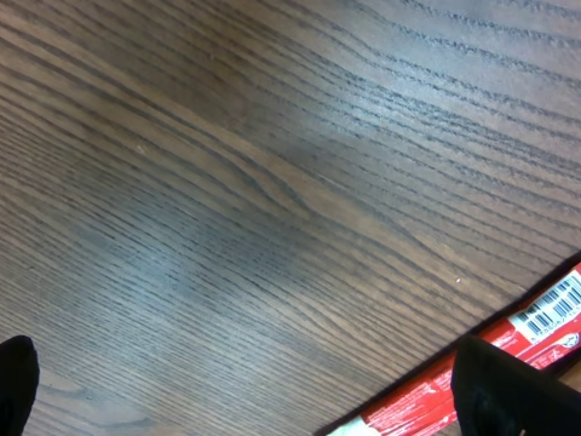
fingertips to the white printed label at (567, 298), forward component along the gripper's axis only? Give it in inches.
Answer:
2.4
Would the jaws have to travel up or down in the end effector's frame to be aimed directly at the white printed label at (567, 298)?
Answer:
down
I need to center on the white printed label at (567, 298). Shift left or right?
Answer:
right
